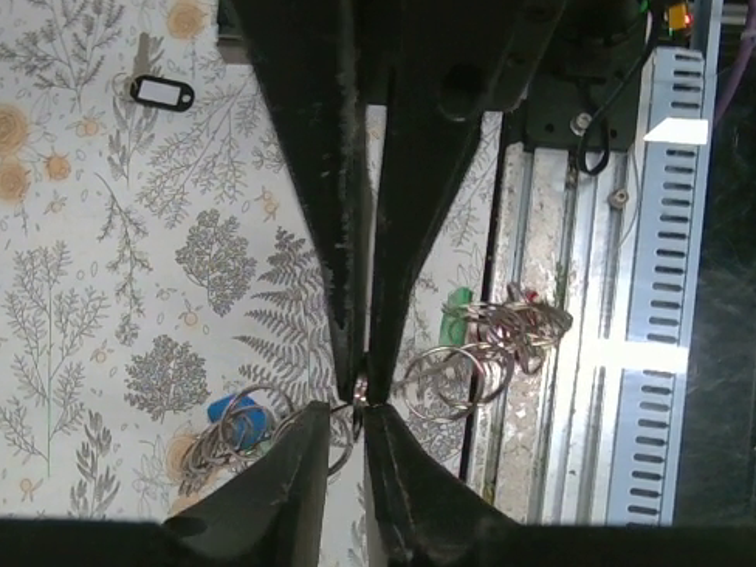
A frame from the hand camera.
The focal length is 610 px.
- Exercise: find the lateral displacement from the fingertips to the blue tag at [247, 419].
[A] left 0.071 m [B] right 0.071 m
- [A]
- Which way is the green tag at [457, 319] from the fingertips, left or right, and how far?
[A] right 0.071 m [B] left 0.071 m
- [A]
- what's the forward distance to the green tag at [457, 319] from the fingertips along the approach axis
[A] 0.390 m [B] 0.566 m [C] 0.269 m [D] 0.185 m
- [D]
